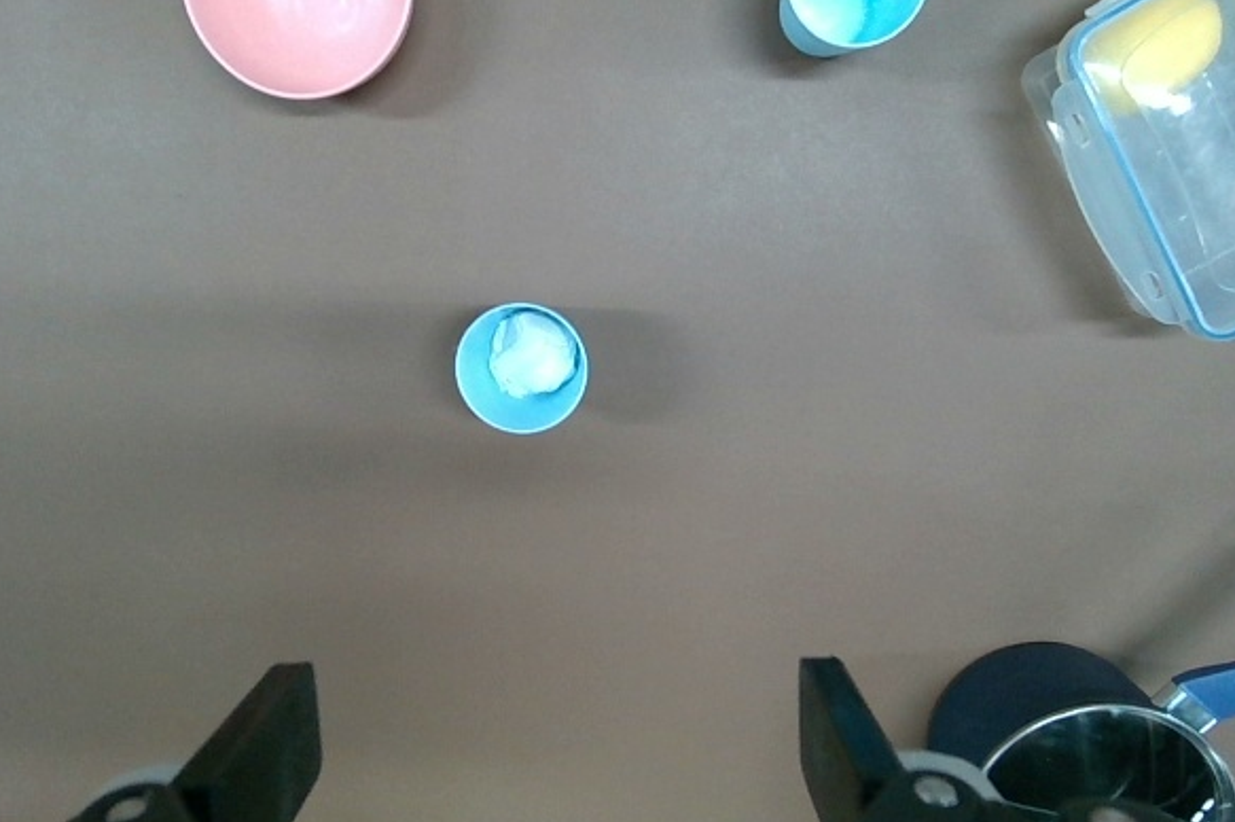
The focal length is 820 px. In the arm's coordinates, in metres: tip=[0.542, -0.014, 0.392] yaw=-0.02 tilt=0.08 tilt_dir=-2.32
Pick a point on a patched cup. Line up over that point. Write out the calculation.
Patched cup: pixel (522, 371)
Going straight down, the gripper lands at: (624, 358)
Offset right in the picture ≈ -0.068 m
Offset up in the picture ≈ -0.006 m
Picture right, in the arm's axes = (cos(yaw), sin(yaw)) = (cos(-0.02), sin(-0.02)) = (1.000, -0.020)
Picture up, in the arm's axes = (-sin(yaw), cos(yaw)) = (0.020, 1.000)
Move = offset right * picture right + offset up * picture up = -0.068 * (1.000, -0.020) + (-0.006) * (0.020, 1.000) = (-0.068, -0.005) m
New position = tip + move = (0.542, -0.014) + (-0.068, -0.005) = (0.474, -0.019) m
Length of the move = sqrt((-0.068)^2 + (-0.005)^2) = 0.068 m
Lined up before the move (within 0.02 m)? 0.068 >= 0.02, so no
